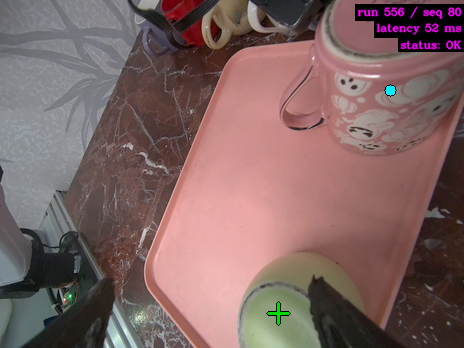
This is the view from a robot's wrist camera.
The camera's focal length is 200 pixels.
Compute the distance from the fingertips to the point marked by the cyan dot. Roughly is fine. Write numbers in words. fourteen centimetres
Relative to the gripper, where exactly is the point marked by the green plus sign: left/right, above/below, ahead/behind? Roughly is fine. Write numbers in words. four centimetres right, then three centimetres down, then zero centimetres forward
